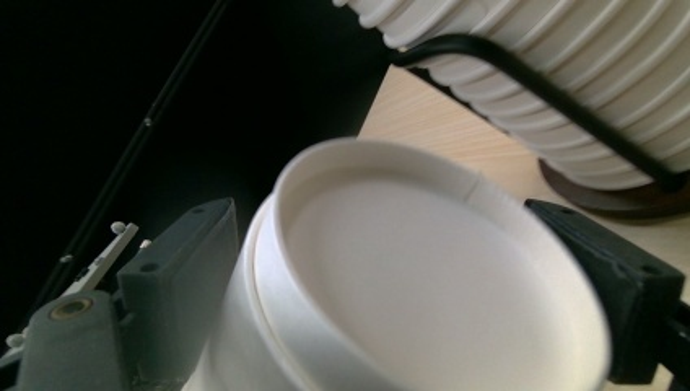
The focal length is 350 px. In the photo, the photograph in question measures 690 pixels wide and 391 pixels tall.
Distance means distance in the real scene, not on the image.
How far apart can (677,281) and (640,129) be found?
94mm

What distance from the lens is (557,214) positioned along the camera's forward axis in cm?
8.4

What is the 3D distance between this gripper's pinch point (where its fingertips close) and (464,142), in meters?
0.218

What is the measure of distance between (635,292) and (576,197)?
131 millimetres

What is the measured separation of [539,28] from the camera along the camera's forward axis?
0.354 feet

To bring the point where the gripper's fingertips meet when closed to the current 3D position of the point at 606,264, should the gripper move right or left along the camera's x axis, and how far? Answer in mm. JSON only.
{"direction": "right", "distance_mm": 42}

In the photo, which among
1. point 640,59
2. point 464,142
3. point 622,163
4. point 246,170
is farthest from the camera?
point 246,170

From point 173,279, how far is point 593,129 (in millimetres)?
140

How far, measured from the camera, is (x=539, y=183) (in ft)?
0.698

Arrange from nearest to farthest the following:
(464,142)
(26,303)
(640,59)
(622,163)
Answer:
(640,59), (622,163), (464,142), (26,303)

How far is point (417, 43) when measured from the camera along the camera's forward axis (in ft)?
0.409

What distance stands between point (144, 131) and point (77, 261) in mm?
438

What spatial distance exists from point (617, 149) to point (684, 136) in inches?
0.94

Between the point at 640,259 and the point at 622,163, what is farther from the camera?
the point at 622,163

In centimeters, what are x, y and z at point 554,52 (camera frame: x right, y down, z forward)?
(6.8, -4.6, 11.3)

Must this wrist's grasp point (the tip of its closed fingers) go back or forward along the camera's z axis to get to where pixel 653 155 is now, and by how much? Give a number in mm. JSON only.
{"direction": "forward", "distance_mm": 23}

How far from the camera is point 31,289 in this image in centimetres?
94.6

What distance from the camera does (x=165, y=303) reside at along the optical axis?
6.4 cm

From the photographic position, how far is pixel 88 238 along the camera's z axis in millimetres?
1027

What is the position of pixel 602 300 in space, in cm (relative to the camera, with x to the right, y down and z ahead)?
(5.2, 2.1, 7.0)

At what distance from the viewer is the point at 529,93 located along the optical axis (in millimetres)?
126

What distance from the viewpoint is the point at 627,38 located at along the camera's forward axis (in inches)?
4.31

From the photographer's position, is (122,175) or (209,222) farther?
(122,175)

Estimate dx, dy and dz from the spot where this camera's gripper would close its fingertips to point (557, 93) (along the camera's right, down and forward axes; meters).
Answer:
(0.062, -0.042, 0.004)

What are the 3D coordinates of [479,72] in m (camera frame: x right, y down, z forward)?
(0.048, -0.044, 0.125)

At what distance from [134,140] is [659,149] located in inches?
50.50

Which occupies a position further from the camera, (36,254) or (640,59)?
(36,254)
